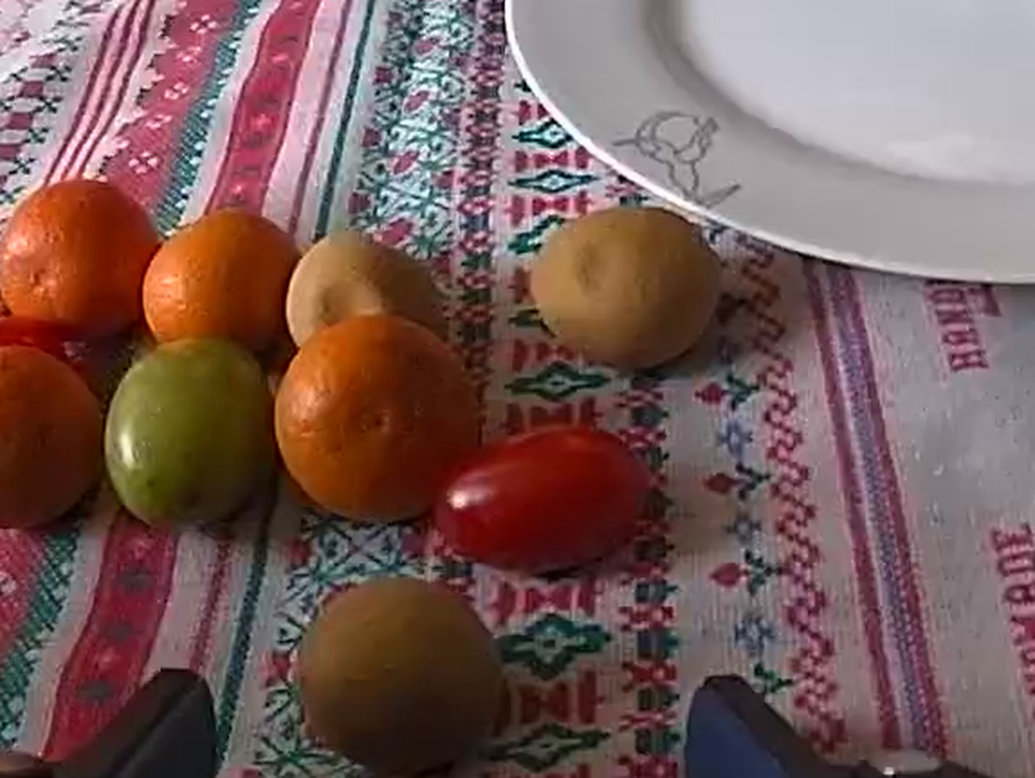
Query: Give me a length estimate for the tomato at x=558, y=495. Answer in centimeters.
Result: Maybe 3.2 cm.
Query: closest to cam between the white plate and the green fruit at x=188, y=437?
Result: The green fruit, by the look of it.
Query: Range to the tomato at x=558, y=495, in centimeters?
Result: Maybe 19.2 cm.
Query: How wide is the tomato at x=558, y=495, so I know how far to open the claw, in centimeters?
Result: It measures about 2.1 cm.
